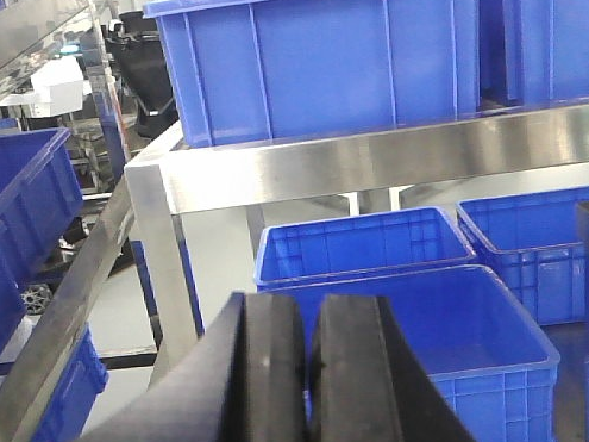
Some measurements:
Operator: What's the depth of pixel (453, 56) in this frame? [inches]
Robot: Approximately 23.9 in.
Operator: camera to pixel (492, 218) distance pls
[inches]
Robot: I'd say 53.6 in.
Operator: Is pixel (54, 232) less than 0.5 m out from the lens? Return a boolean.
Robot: false
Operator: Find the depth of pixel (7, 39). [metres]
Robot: It's about 0.874 m away.
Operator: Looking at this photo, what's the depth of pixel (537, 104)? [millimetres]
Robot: The depth is 634 mm.
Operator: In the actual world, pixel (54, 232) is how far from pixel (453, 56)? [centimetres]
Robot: Somewhere around 84.8 cm.
